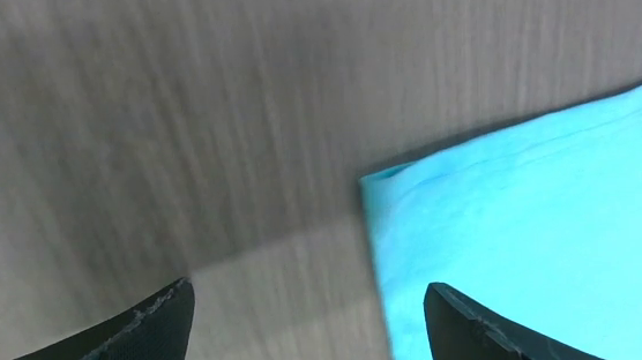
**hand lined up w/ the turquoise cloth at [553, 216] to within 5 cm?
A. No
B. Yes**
A. No

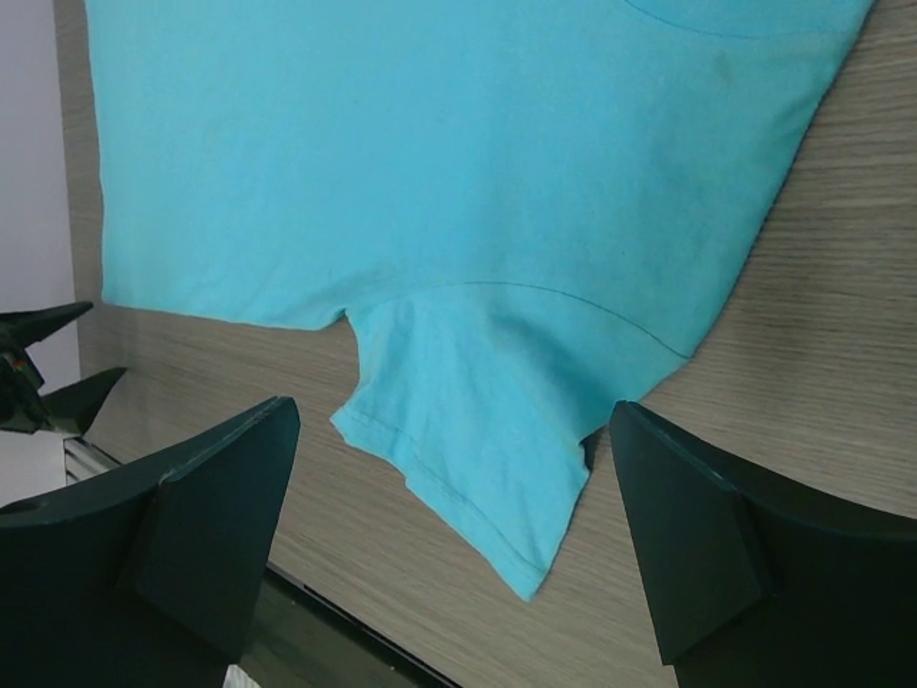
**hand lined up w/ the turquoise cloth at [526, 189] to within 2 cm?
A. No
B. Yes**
A. No

